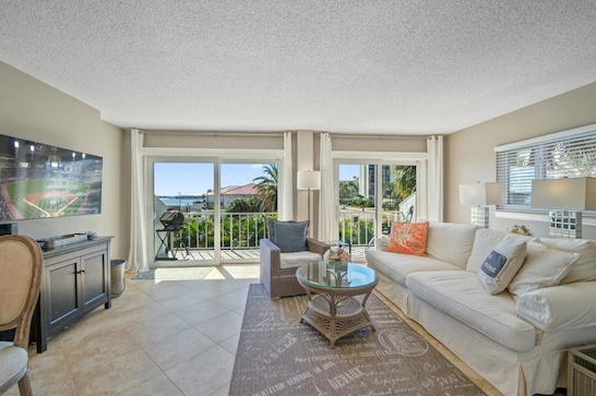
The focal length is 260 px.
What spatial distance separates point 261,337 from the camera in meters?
2.23

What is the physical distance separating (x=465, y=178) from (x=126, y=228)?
578 cm

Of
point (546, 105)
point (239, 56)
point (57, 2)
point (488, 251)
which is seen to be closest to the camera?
point (57, 2)

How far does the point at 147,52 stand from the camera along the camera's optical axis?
6.81 feet

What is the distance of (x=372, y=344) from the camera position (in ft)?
7.00

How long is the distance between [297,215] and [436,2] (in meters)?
3.41

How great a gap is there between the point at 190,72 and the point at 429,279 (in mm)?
2882

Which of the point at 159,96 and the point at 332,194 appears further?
the point at 332,194

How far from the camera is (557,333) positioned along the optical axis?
61.6 inches

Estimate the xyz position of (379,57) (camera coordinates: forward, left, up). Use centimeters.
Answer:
(213, -67, 115)

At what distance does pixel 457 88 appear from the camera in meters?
2.75

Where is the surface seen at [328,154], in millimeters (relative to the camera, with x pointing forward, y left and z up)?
(4533, -525, 757)

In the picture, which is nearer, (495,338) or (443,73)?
(495,338)

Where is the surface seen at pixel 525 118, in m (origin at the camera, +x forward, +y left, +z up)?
(3.38, -2.96, 1.03)

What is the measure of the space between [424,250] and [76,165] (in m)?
4.13

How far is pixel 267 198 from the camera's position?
190 inches

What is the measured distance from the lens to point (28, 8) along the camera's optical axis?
1.59 metres

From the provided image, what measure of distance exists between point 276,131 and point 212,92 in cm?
170

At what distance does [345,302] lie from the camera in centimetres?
261

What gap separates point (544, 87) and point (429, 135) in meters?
2.05

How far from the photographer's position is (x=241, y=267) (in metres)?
4.42

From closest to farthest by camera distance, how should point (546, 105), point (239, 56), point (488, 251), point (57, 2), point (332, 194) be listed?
point (57, 2)
point (239, 56)
point (488, 251)
point (546, 105)
point (332, 194)
